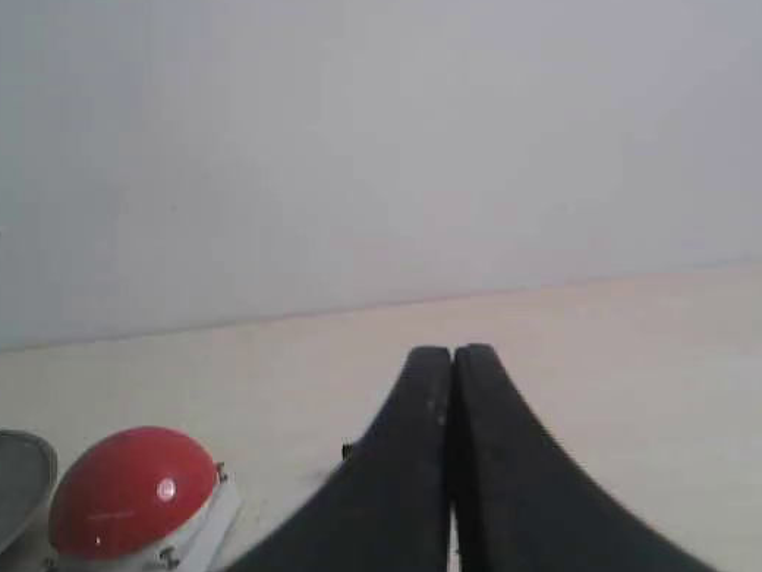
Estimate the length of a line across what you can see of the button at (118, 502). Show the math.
Physical size ≈ 10.4 cm
Opposite edges: (52, 502), (239, 502)
Apparent size = 239 − 52 = 187 px
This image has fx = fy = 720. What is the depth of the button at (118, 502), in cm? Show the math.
Depth = focal length × physical size ÷ apparent size = 720 × 10.4 ÷ 187 = 40.0 cm
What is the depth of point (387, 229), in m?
0.69
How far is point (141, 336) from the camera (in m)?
0.72
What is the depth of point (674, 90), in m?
0.65
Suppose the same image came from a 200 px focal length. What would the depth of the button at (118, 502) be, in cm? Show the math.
Depth = focal length × physical size ÷ apparent size = 200 × 10.4 ÷ 187 = 11.1 cm
